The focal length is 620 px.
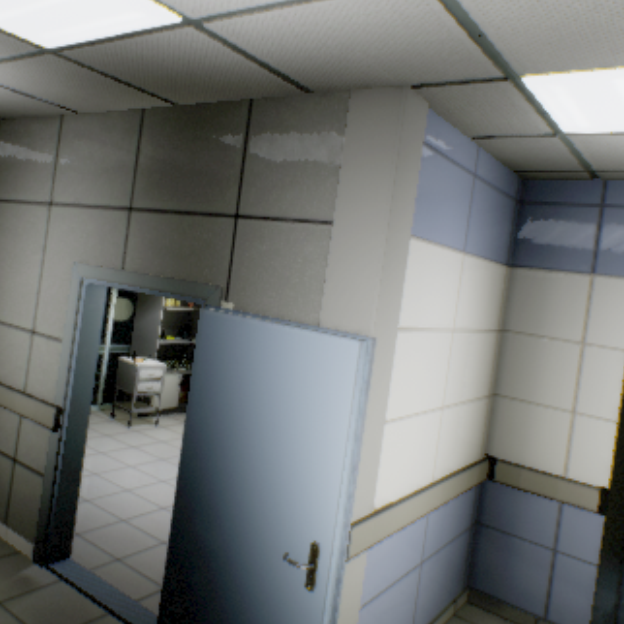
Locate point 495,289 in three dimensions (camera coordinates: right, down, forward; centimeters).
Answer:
(130, -19, 483)

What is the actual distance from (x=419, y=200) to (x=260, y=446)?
61.2 inches

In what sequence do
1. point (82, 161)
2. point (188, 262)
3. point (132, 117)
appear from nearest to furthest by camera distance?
point (188, 262) → point (132, 117) → point (82, 161)

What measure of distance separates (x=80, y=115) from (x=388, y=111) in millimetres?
2494

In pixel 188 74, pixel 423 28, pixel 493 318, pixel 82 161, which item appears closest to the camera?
pixel 423 28

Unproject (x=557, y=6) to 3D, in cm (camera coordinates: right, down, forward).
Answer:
(78, -101, 211)

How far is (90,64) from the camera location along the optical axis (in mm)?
3120

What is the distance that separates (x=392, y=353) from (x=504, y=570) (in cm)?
264

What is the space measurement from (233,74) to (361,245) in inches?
43.0

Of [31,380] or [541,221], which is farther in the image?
[541,221]

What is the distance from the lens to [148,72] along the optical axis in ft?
10.4

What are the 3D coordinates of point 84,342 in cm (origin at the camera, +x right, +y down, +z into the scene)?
(-165, 21, 428)

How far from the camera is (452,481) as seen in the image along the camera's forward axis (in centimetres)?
441

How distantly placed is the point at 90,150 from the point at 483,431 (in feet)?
11.9

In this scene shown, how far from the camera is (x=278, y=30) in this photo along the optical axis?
2462 millimetres

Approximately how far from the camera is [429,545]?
14.2ft

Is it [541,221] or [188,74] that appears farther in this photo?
[541,221]

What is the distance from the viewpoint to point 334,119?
3254 millimetres

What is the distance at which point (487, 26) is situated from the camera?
2296 mm

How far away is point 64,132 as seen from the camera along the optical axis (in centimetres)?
442

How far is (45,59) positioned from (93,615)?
11.1ft

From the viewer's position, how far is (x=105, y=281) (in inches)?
162
